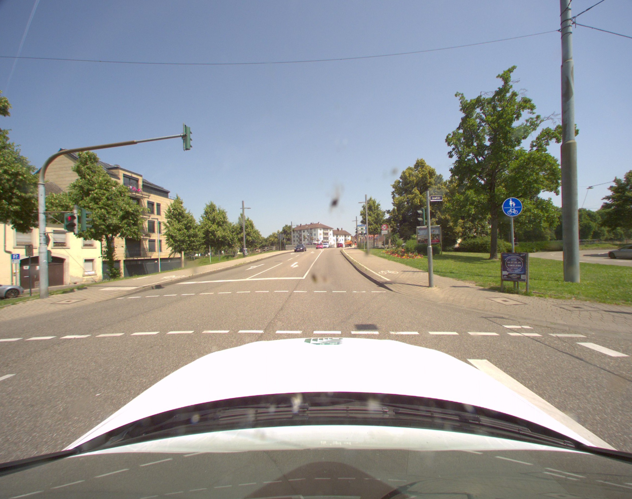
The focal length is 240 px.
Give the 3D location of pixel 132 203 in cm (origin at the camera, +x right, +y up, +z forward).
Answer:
(-1411, 333, 1778)

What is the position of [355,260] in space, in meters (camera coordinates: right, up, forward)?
(3.25, -1.09, 21.87)

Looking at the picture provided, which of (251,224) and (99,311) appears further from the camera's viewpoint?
(251,224)

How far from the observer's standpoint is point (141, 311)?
6.63 metres

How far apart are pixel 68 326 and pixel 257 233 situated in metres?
35.3

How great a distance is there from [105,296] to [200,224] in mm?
22556

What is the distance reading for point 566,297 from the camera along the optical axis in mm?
6595

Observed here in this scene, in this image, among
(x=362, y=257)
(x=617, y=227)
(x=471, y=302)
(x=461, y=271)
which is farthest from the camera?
(x=617, y=227)

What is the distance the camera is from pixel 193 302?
7442 mm

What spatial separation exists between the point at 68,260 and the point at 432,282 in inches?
1283

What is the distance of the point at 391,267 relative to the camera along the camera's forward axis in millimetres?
14804

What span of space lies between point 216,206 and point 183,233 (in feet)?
30.5

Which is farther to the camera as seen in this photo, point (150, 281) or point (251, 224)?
point (251, 224)

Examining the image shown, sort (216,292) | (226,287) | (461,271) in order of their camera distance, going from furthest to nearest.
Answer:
(461,271)
(226,287)
(216,292)

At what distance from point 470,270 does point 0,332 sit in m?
16.2

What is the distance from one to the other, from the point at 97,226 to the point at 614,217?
75.2m

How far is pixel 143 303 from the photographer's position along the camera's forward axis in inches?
307

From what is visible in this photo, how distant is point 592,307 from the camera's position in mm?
5747

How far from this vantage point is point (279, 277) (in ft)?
41.7

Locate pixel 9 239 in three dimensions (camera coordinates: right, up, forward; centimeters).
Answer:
(-2559, 72, 1948)

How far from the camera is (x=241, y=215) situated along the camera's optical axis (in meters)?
39.4

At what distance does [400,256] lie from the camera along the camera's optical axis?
22834 millimetres

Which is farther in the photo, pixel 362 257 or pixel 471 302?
pixel 362 257
